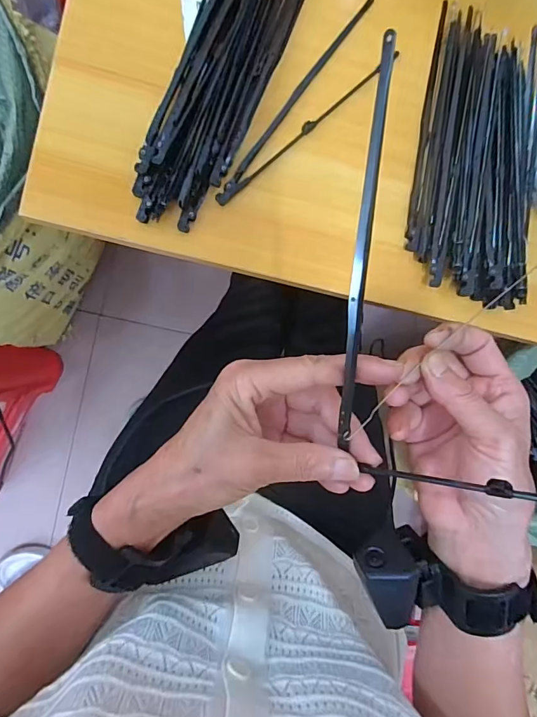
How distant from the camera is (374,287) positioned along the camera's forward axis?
1.058 ft

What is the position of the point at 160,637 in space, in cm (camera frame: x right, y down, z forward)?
(-6.4, 16.5, 24.7)

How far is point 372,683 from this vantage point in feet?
0.83

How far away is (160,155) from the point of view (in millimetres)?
279

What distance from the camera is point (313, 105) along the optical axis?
0.993 ft

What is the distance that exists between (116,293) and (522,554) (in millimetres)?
749

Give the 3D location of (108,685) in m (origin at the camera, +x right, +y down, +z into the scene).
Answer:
(-0.079, 0.162, 0.208)

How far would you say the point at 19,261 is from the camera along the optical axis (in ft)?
1.63

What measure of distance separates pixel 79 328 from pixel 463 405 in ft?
2.32

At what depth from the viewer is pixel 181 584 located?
0.30 meters

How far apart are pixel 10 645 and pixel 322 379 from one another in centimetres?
22.9

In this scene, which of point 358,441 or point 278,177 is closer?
point 358,441

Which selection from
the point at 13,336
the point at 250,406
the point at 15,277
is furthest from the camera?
the point at 13,336

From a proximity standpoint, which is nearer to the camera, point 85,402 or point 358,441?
point 358,441

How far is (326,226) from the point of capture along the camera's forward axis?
0.30 metres

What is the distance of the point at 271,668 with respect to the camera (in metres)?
0.26

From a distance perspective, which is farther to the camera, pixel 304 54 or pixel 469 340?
pixel 304 54

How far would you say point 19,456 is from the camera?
0.79 metres

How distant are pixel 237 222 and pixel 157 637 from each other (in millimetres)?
270

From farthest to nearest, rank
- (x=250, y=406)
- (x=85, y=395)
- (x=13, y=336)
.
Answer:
(x=85, y=395), (x=13, y=336), (x=250, y=406)

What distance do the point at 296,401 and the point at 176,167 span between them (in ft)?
0.58

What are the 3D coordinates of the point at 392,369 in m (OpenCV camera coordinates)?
(0.060, 0.006, 0.203)

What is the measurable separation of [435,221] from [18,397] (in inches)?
25.26
